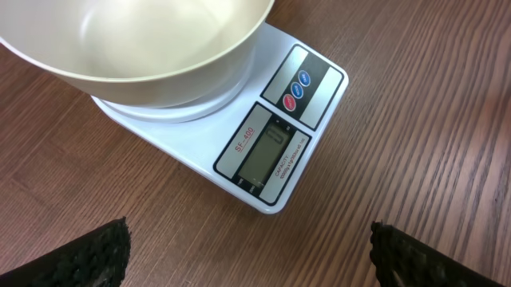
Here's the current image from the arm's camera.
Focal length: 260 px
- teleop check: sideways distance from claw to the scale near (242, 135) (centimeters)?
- Left 1.1 centimeters.
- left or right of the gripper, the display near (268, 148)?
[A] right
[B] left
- [A]
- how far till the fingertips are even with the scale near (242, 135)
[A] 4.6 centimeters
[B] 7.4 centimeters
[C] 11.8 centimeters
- [C]
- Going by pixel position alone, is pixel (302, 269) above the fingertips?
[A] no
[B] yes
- [A]
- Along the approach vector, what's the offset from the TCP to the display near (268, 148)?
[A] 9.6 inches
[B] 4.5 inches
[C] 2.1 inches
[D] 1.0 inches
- [B]
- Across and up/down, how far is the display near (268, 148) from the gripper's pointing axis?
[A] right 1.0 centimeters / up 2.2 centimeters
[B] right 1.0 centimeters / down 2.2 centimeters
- [B]
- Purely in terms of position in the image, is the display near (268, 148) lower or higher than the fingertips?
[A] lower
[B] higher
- [B]
